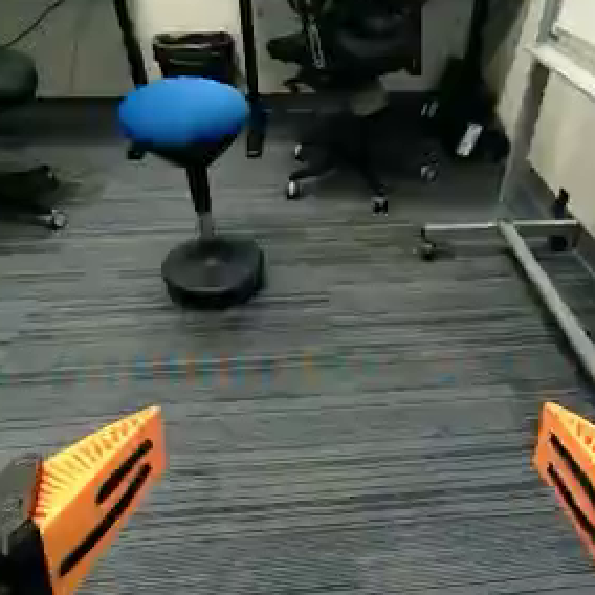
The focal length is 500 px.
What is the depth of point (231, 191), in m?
2.07
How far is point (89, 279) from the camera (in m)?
1.61
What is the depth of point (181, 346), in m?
1.40
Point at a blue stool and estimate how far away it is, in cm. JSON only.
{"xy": [183, 122], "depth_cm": 115.6}
